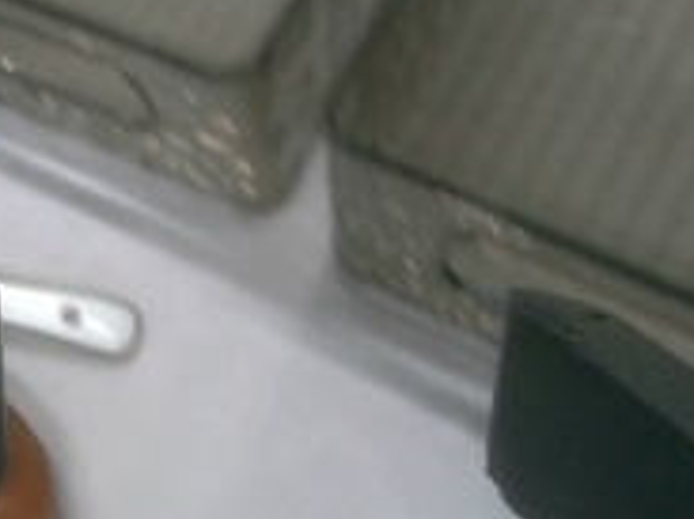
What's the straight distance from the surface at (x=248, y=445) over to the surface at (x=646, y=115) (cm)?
Roughly 15.5 centimetres in a straight line.

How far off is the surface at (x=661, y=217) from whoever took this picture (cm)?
26.0 centimetres, roughly.

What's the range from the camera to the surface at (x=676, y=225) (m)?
Roughly 0.259 metres.

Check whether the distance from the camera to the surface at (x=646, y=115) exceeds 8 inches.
Yes.

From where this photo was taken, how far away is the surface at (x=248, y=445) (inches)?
About 9.3 inches from the camera.

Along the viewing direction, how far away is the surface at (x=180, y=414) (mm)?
The camera is 238 millimetres from the surface at (x=180, y=414).

